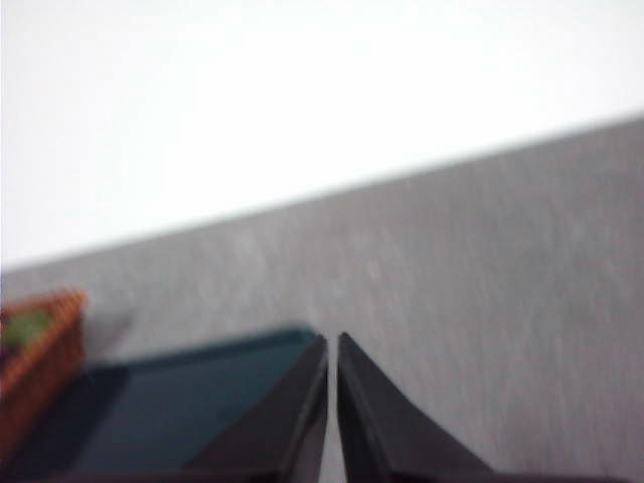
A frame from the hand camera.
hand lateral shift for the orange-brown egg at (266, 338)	No orange-brown egg in this image
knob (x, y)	No knob visible
